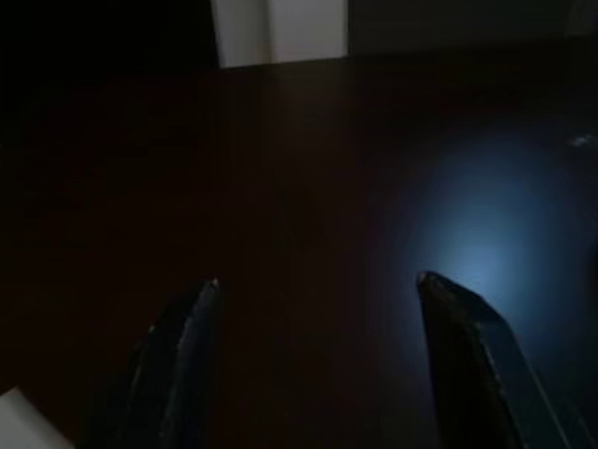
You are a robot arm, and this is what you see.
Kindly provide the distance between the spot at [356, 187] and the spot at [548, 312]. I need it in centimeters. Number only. 16.4
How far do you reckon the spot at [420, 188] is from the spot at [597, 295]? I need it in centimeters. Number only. 13.8
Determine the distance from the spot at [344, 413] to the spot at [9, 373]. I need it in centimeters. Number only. 16.3
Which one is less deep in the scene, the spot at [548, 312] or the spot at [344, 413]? spot at [344, 413]
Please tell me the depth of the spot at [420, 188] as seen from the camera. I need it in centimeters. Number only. 38.1
